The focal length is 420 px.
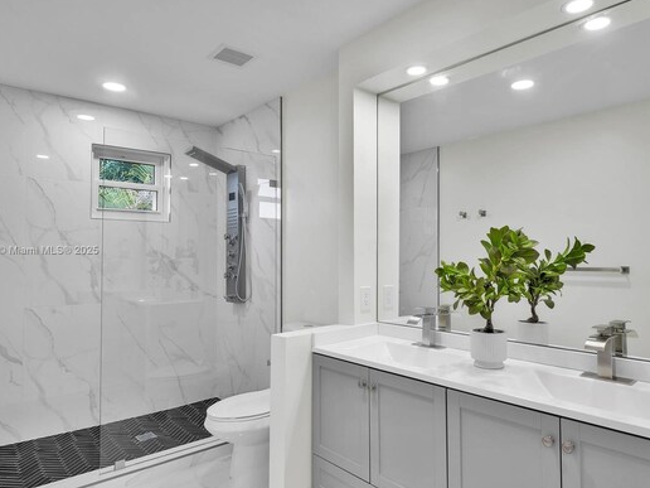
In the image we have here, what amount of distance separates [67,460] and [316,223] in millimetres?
2187

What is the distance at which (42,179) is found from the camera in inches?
120

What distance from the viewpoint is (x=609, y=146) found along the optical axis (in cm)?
152

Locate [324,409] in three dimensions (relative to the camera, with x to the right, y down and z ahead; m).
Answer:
(0.00, 0.78, 1.99)

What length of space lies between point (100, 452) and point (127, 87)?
8.01 ft

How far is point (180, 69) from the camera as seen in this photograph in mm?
2750

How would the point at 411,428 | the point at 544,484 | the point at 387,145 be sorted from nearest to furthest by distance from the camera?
the point at 544,484
the point at 411,428
the point at 387,145

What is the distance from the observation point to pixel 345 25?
220 cm

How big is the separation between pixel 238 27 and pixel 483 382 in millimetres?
2060

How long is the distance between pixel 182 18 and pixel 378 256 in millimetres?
1593

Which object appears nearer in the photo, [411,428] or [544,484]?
[544,484]

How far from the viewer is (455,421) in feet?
4.68

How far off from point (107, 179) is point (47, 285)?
0.96 metres

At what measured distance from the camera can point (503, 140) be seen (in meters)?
1.84

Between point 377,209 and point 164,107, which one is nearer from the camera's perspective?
point 377,209

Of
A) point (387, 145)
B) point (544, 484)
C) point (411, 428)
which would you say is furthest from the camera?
point (387, 145)

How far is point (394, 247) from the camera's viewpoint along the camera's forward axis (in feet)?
7.62

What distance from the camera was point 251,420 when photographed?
2.36 m

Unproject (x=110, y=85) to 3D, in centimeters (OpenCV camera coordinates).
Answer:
(-148, -110, 300)

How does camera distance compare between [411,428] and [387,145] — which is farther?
[387,145]

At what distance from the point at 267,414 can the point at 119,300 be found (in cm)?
116

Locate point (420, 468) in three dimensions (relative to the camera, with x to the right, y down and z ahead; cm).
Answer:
(35, 83, 154)

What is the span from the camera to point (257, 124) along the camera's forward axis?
343 cm
